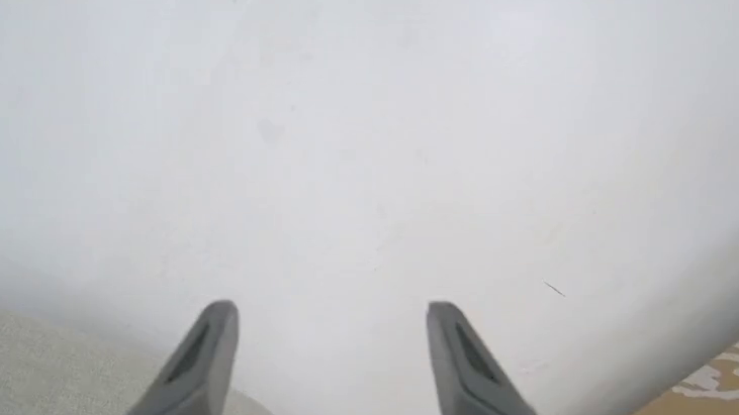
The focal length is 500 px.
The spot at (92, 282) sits 45 centimeters from the camera.
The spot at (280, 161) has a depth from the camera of 42 centimeters.
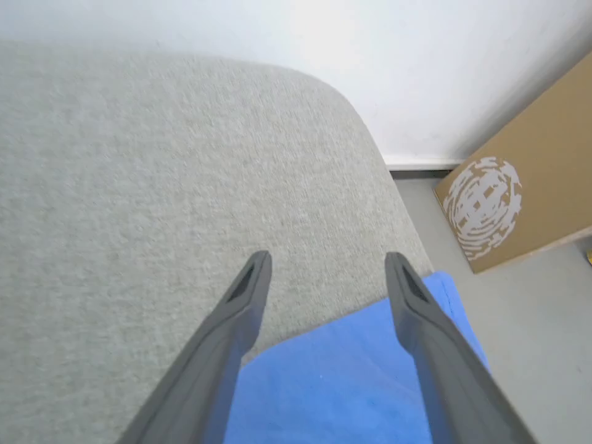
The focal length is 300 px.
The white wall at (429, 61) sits 42 centimeters from the camera.
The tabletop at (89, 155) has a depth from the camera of 17 centimeters.
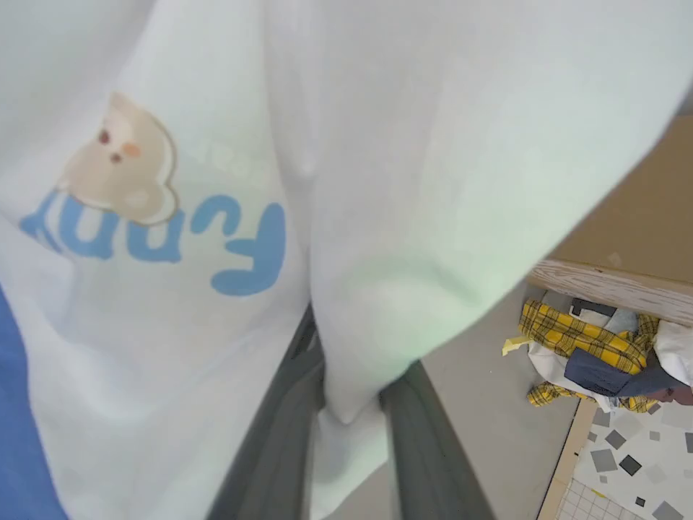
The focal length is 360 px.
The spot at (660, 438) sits 122 centimeters from the camera.
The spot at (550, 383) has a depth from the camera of 115 centimeters.
